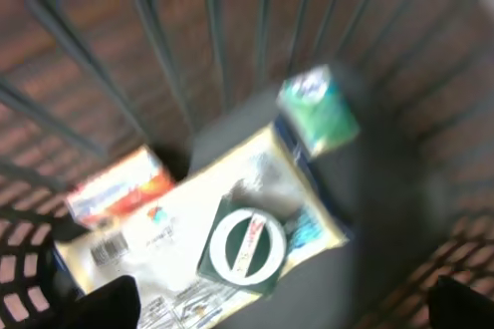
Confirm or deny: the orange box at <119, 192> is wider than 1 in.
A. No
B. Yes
B. Yes
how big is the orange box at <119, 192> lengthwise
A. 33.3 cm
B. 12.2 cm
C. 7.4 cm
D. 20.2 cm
C. 7.4 cm
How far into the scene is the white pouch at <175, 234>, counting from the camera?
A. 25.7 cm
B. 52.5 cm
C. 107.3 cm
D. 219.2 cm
A. 25.7 cm
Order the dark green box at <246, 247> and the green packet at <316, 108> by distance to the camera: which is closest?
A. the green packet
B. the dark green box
B. the dark green box
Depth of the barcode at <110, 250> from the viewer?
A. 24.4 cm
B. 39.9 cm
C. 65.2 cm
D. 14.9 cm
A. 24.4 cm
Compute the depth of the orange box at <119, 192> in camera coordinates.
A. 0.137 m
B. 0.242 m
B. 0.242 m
